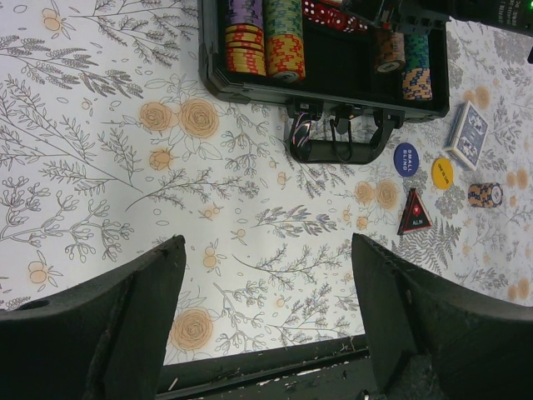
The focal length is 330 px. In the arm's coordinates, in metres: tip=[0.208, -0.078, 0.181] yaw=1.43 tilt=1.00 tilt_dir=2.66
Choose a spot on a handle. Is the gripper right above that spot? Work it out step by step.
Handle: pixel (311, 152)
Going straight down, the gripper lands at: (180, 230)
Error right in the picture ≈ 0.135 m
Error up in the picture ≈ 0.083 m
Picture right, in the arm's axes = (cos(yaw), sin(yaw)) = (cos(1.43), sin(1.43)) = (0.140, 0.990)
Picture up, in the arm's axes = (-sin(yaw), cos(yaw)) = (-0.990, 0.140)
Move = error right × picture right + error up × picture up = 0.135 × (0.140, 0.990) + 0.083 × (-0.990, 0.140) = (-0.063, 0.145) m
Goal = tip + move = (0.208, -0.078) + (-0.063, 0.145) = (0.145, 0.067) m
Distance to move = √((-0.063)² + 0.145²) = 0.158 m
Lined up (within 0.02 m)? 0.158 ≥ 0.02, so no
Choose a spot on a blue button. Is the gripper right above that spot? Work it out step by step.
Blue button: pixel (405, 154)
Going straight down, the gripper lands at: (180, 230)
Error right in the picture ≈ 0.306 m
Error up in the picture ≈ 0.099 m
Picture right, in the arm's axes = (cos(yaw), sin(yaw)) = (cos(1.43), sin(1.43)) = (0.140, 0.990)
Picture up, in the arm's axes = (-sin(yaw), cos(yaw)) = (-0.990, 0.140)
Move = error right × picture right + error up × picture up = 0.306 × (0.140, 0.990) + 0.099 × (-0.990, 0.140) = (-0.055, 0.317) m
Goal = tip + move = (0.208, -0.078) + (-0.055, 0.317) = (0.153, 0.239) m
Distance to move = √((-0.055)² + 0.317²) = 0.322 m
Lined up (within 0.02 m)? 0.322 ≥ 0.02, so no
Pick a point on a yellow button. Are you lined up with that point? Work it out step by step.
Yellow button: pixel (443, 170)
Going straight down, the gripper lands at: (180, 230)
Error right in the picture ≈ 0.390 m
Error up in the picture ≈ 0.083 m
Picture right, in the arm's axes = (cos(yaw), sin(yaw)) = (cos(1.43), sin(1.43)) = (0.140, 0.990)
Picture up, in the arm's axes = (-sin(yaw), cos(yaw)) = (-0.990, 0.140)
Move = error right × picture right + error up × picture up = 0.390 × (0.140, 0.990) + 0.083 × (-0.990, 0.140) = (-0.028, 0.398) m
Goal = tip + move = (0.208, -0.078) + (-0.028, 0.398) = (0.180, 0.320) m
Distance to move = √((-0.028)² + 0.398²) = 0.399 m
Lined up (within 0.02 m)? 0.399 ≥ 0.02, so no
